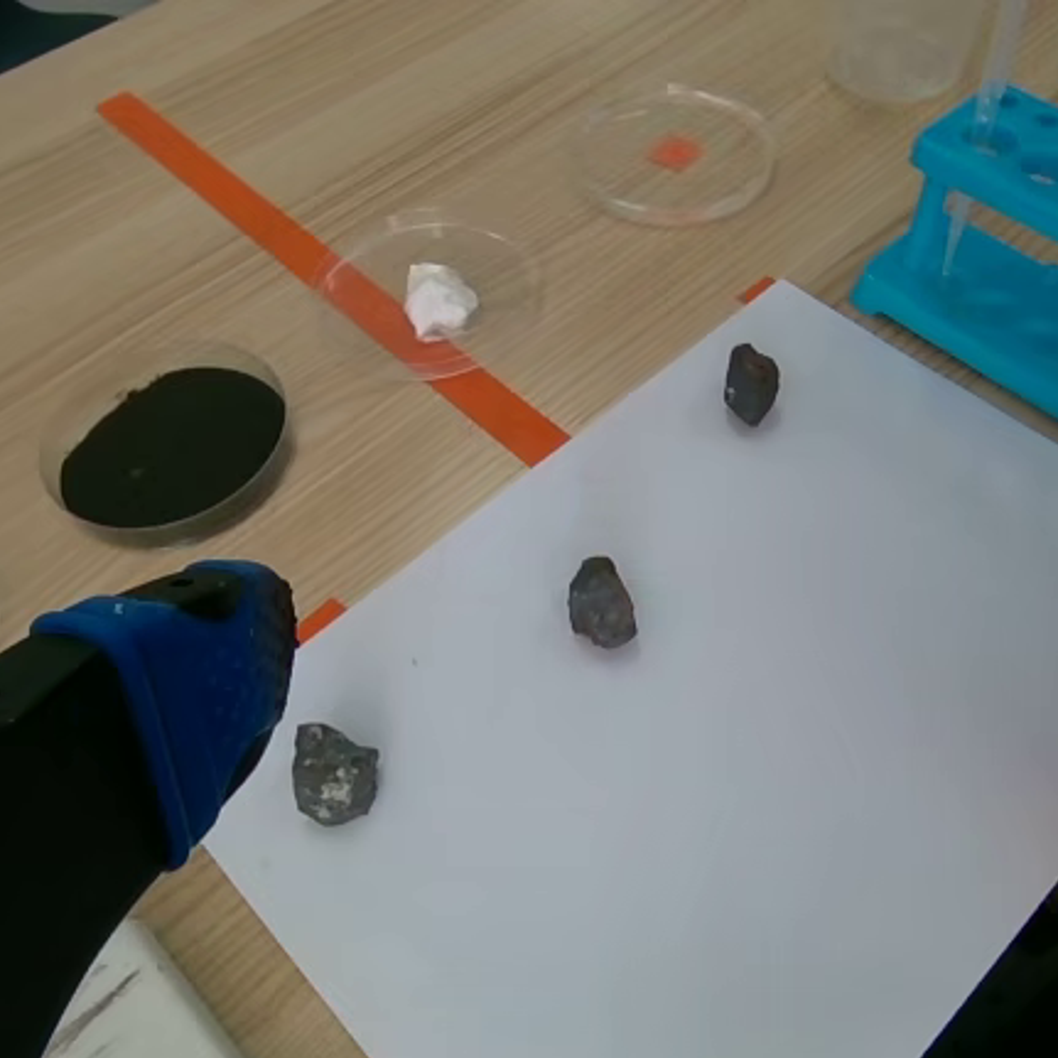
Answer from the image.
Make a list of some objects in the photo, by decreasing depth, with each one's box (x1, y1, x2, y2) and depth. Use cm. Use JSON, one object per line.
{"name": "petri dish", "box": [572, 83, 776, 226], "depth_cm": 43.9}
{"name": "petri dish", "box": [314, 209, 543, 380], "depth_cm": 39.8}
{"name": "white crumpled piece", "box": [405, 263, 479, 341], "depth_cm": 37.3}
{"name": "petri dish", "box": [39, 344, 292, 547], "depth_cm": 35.4}
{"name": "black powder", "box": [59, 368, 285, 528], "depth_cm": 35.3}
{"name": "gray rock", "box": [724, 344, 781, 427], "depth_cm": 33.9}
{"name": "plastic pipette", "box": [940, 0, 1029, 280], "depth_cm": 29.8}
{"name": "gray rock", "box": [567, 555, 638, 648], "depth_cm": 29.6}
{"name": "gray rock", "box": [292, 724, 380, 827], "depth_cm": 26.9}

